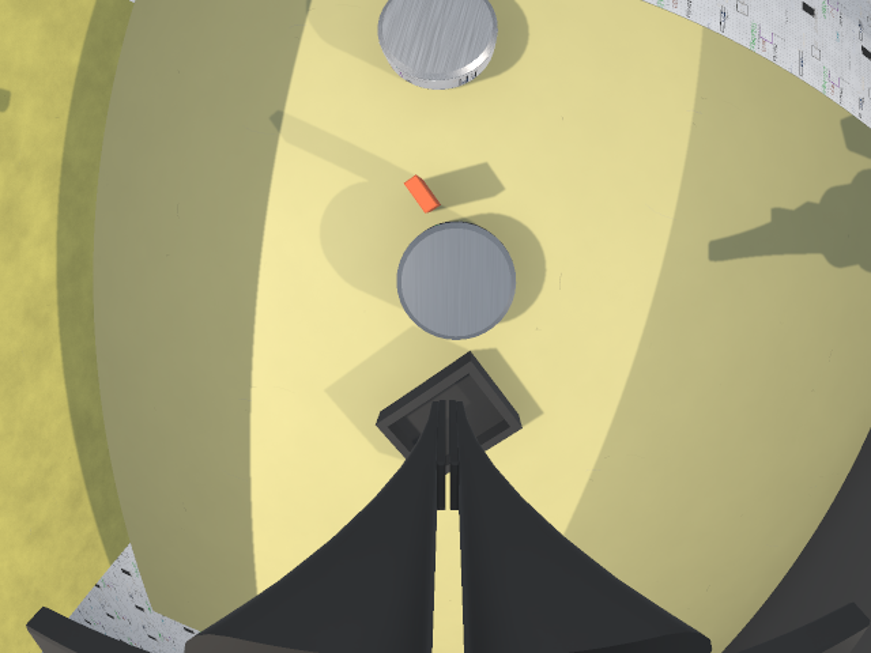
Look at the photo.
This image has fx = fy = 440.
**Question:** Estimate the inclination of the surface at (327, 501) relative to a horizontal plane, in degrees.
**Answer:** ~0 degrees.

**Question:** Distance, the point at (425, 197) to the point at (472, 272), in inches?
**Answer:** ~2.5 inches.

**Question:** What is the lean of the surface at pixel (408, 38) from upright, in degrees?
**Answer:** ~90 degrees.

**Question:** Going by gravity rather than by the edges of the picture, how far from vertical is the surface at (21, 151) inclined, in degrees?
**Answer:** ~0 degrees.

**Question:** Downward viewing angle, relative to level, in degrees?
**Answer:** ~74 degrees.

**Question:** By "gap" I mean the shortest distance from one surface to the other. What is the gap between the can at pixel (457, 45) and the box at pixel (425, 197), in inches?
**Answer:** ~2.8 inches.

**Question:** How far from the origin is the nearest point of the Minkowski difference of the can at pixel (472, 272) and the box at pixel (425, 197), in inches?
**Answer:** ~0.4 inches.

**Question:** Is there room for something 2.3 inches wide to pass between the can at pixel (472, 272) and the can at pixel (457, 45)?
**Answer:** Yes.

